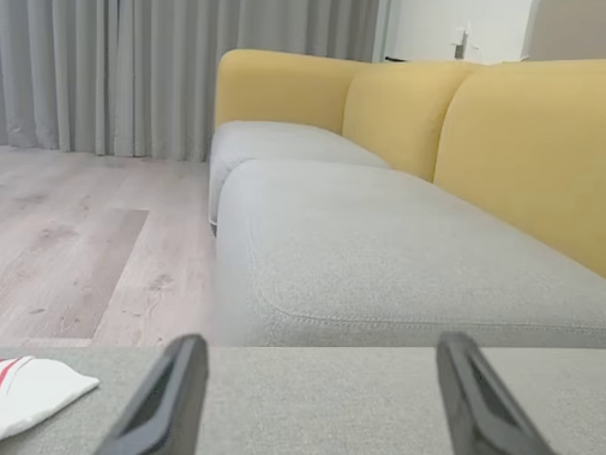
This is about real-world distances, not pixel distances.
Next, the distance between the spot at (99, 88) and the spot at (48, 229).
Answer: 6.1 ft.
In this picture, how far from the camera is the spot at (231, 41)?
Answer: 12.1 ft.
Distance of the spot at (479, 48) from the lens?
Answer: 7.4 ft.
Taking depth into account, what's the distance between the spot at (479, 48) and the spot at (568, 400)?
Answer: 6.8 ft.
What distance is the spot at (49, 295) from the camera at?
Answer: 4.9 ft.
which is nearer, the spot at (99, 88) or the spot at (568, 400)
Answer: The spot at (568, 400).
What's the z-distance of the spot at (180, 137) from the camera?
Answer: 12.4 ft.
Distance between the spot at (231, 41) and the spot at (180, 137) please
Answer: 2.1 ft.
